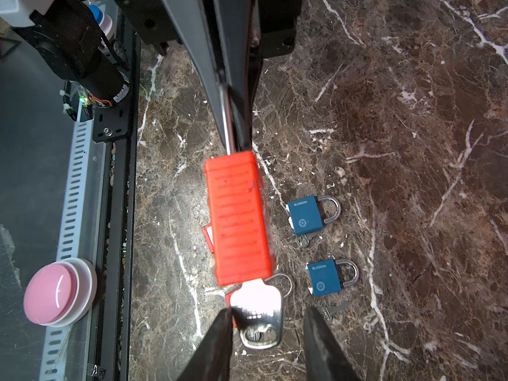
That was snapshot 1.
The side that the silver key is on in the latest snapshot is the right.
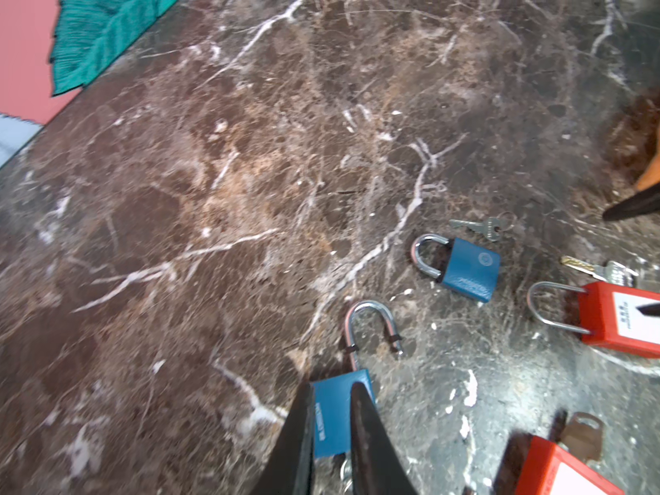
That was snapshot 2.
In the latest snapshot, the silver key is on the right.
